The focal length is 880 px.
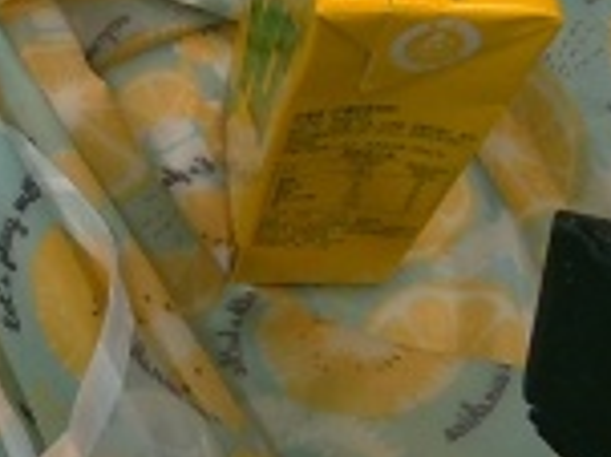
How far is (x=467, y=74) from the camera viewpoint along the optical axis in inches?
6.41

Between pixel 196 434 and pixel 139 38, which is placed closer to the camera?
pixel 196 434

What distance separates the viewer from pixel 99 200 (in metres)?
0.187

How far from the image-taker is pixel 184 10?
0.259 meters

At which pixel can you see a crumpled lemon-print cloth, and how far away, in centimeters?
(103, 188), 19.7 centimeters

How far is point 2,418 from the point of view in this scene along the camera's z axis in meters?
0.177

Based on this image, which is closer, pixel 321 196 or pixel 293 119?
pixel 293 119

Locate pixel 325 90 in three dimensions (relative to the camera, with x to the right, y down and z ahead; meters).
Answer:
(0.003, -0.025, 0.163)

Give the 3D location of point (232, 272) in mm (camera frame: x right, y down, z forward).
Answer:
(-19, 11, 227)

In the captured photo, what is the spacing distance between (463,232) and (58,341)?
0.129m

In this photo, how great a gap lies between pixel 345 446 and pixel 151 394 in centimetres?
5.9

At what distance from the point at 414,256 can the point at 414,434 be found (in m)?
0.058

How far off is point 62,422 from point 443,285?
0.388ft

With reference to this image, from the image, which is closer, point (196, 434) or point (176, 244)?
point (196, 434)

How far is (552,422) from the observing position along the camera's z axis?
101 mm

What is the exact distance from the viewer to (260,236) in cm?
20.9

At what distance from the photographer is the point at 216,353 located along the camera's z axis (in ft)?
0.703

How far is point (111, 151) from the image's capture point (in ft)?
0.647

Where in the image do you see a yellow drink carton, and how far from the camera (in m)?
(386, 30), 0.149 m
